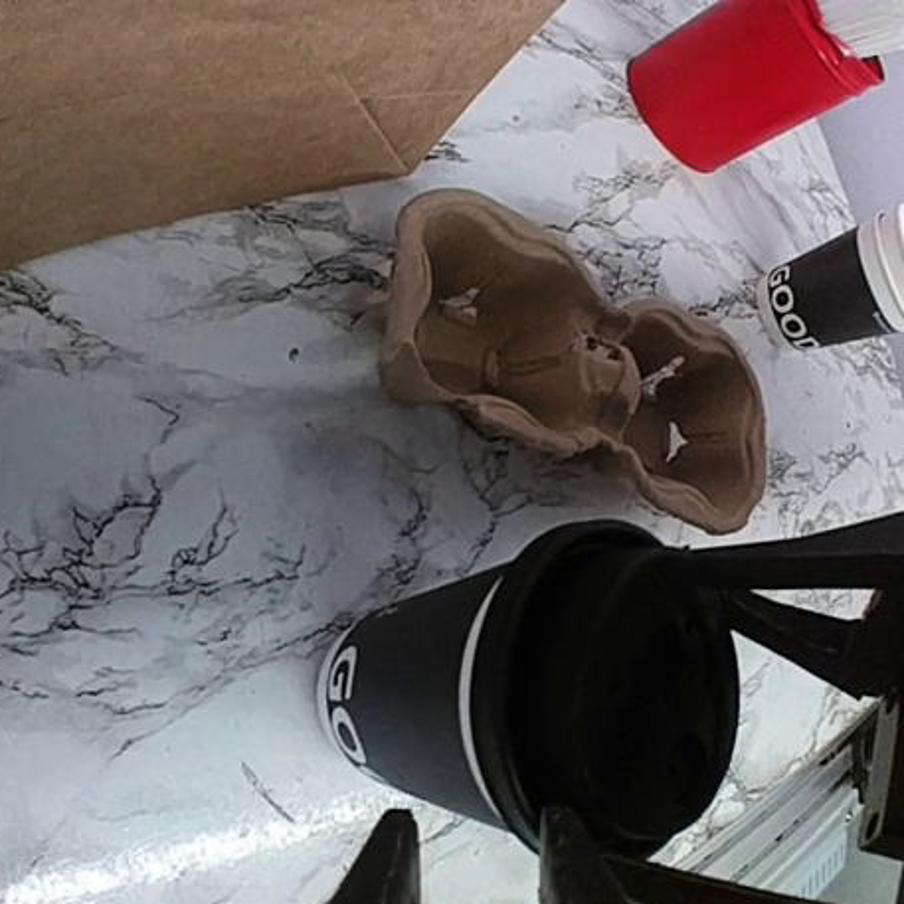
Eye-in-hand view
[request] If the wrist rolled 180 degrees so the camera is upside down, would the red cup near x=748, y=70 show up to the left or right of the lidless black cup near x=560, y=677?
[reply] Left
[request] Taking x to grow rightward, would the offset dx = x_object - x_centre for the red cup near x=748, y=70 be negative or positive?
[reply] Positive
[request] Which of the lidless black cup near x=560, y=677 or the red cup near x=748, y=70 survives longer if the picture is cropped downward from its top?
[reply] The lidless black cup
